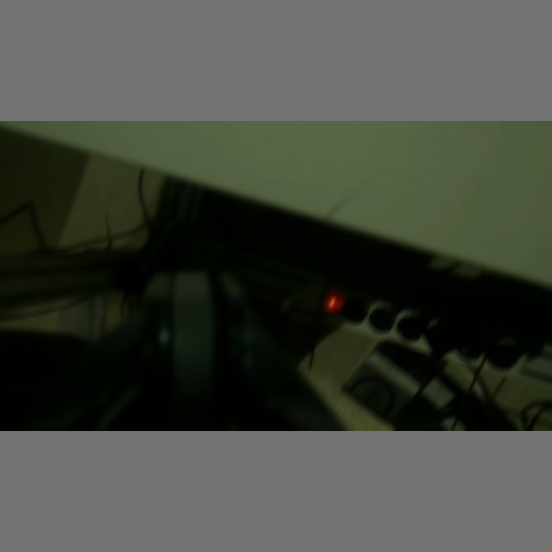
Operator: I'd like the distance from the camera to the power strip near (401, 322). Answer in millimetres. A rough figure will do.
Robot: That's 781 mm.
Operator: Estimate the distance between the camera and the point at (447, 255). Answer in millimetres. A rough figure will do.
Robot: I'd say 158 mm.
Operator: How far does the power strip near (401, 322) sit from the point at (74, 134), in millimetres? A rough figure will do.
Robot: roughly 649 mm
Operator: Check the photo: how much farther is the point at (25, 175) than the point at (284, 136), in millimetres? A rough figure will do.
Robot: The gap is 864 mm.
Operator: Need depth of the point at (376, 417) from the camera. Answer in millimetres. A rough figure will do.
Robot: Somewhere near 871 mm.
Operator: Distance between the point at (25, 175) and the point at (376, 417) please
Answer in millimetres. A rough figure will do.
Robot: approx 817 mm
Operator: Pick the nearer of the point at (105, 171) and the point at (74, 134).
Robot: The closer one is the point at (74, 134).
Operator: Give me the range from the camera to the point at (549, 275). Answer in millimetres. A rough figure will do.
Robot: 151 mm from the camera.
